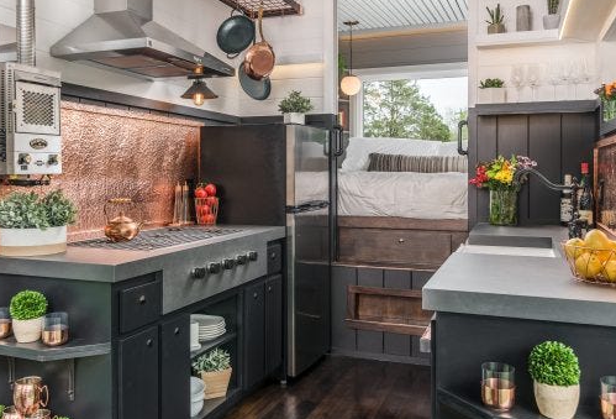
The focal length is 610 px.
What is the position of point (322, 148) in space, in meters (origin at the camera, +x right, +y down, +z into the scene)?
(0.11, -0.43, 4.38)

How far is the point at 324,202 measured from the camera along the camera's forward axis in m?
4.41

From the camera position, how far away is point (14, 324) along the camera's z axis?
2253mm

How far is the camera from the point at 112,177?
3352 millimetres

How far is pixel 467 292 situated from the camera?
1.64m

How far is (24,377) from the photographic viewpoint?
240 cm

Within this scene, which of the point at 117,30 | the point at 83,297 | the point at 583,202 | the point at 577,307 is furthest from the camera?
the point at 583,202

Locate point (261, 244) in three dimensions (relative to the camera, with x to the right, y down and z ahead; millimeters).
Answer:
(-272, 199, 3535)

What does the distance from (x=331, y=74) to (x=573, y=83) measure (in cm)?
165

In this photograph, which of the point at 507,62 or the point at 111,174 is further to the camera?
the point at 507,62

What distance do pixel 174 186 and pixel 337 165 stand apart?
4.59ft

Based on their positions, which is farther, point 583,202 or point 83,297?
point 583,202

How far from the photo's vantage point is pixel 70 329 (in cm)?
231

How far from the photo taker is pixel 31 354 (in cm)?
218

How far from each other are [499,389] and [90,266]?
1.47m

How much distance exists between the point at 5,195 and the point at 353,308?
257 centimetres

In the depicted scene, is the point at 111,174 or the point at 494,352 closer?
the point at 494,352

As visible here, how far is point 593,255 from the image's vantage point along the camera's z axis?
69.1 inches

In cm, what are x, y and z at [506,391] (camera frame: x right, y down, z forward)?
(49, 45, 155)

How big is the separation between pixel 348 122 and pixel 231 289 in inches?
174

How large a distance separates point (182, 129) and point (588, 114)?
2.59m

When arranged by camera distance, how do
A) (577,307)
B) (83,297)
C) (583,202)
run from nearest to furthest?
(577,307)
(83,297)
(583,202)

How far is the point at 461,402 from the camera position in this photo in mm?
1639
